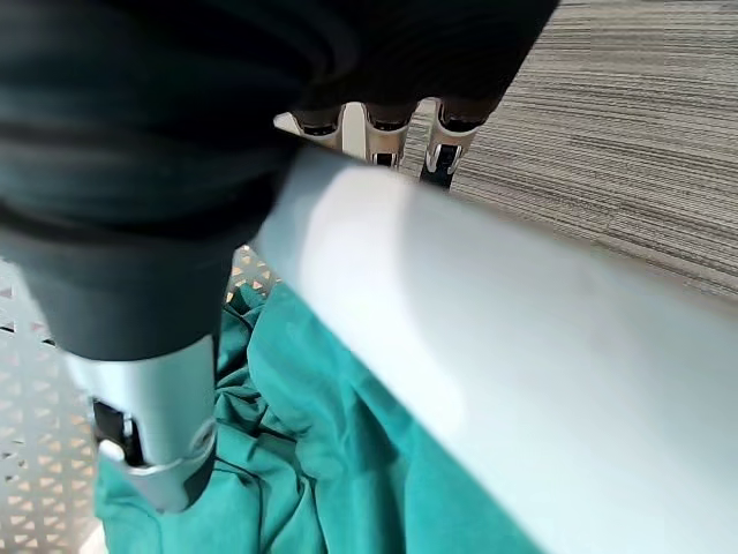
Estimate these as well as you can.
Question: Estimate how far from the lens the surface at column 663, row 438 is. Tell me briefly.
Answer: Roughly 4.6 cm from the viewpoint.

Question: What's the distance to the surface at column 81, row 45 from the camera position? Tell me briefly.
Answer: Estimated at 4.0 cm.

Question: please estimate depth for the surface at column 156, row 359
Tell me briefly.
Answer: Roughly 6.3 cm from the viewpoint.

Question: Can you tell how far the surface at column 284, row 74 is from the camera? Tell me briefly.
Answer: Close to 5.6 cm.

